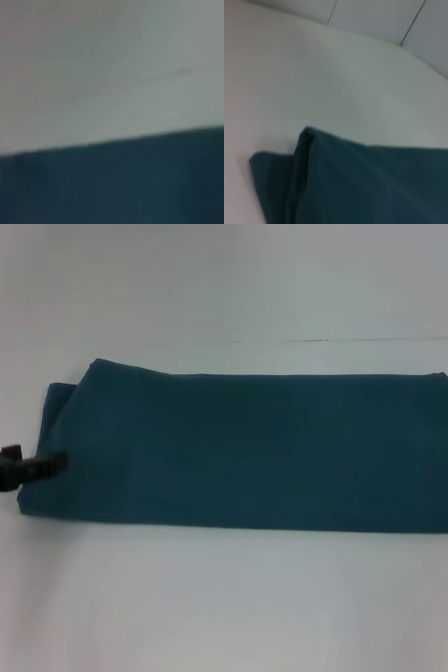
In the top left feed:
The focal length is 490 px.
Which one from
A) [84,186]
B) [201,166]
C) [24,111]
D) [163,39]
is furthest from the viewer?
[24,111]

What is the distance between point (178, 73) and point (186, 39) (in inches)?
1.87

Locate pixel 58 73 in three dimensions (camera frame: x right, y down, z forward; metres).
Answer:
(-0.065, -0.048, 0.608)

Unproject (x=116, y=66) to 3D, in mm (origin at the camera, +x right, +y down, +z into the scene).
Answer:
(5, -50, 539)

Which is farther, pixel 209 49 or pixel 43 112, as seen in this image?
pixel 43 112

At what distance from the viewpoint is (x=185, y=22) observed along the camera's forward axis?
0.52m

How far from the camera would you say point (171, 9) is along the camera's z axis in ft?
1.79

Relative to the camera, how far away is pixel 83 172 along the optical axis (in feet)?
1.48

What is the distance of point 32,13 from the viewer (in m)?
0.79

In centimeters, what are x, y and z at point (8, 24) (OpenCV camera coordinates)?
(-16.6, -14.1, 81.1)

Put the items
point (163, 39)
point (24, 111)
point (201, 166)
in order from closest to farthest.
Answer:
1. point (201, 166)
2. point (163, 39)
3. point (24, 111)

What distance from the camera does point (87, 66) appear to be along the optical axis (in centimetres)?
57.7

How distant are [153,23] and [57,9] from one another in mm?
231

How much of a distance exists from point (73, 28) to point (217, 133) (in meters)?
0.34

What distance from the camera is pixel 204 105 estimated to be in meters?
0.41

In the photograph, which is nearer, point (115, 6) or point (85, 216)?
point (85, 216)

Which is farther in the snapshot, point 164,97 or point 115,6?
point 115,6

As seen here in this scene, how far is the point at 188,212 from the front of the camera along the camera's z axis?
0.35 m

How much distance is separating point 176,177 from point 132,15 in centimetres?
27.4

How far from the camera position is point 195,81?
1.452 ft

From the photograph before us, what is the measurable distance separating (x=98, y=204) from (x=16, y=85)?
0.950 feet

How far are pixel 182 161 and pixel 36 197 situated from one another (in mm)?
158

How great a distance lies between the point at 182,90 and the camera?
0.45m
